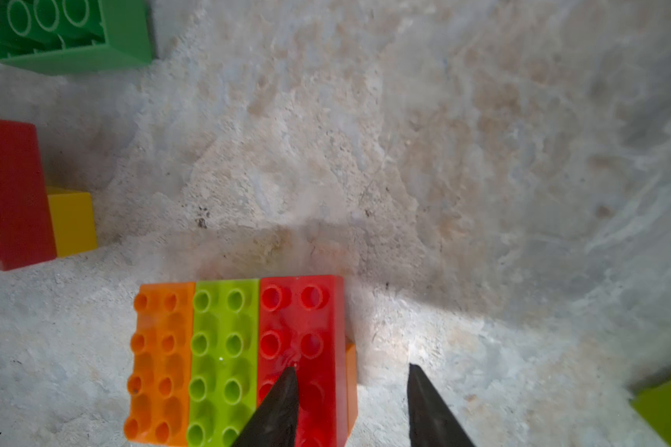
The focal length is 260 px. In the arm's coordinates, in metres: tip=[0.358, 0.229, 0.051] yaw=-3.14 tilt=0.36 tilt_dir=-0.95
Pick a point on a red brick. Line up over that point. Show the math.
Red brick: at (301, 329)
Spot straight below the gripper: (367, 322)
Offset right in the image ~ -0.021 m
Offset up in the image ~ 0.012 m (as if seen from straight overhead; perspective puts the point's pixel below the landing spot)
Image right, in the arm's axes = (cos(yaw), sin(yaw)) = (cos(-3.14), sin(-3.14)) = (-1.000, -0.002)
Image up, in the arm's axes = (-sin(yaw), cos(yaw)) = (0.002, -1.000)
Move = offset right * image right + offset up * image up = -0.021 * (-1.000, -0.002) + 0.012 * (0.002, -1.000) = (0.021, -0.012) m
Goal = tip + move = (0.358, 0.229) + (0.021, -0.012) = (0.379, 0.217) m
Length of the move = sqrt(0.021**2 + (-0.012)**2) = 0.024 m
Already lined up (within 0.02 m)? 0.024 >= 0.02, so no
